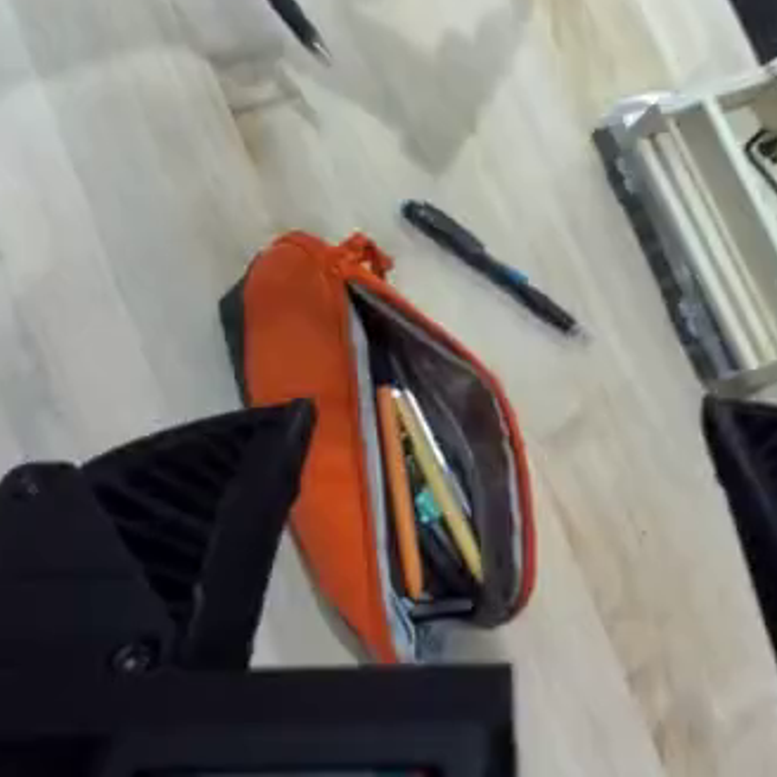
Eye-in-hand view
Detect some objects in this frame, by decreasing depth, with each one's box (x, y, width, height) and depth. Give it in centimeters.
black pen: [403, 201, 177, 133], 52.4 cm
yellow pencil: [393, 391, 90, 192], 46.0 cm
orange pencil: [377, 386, 47, 213], 45.0 cm
orange pencil case: [220, 232, 315, 431], 40.9 cm

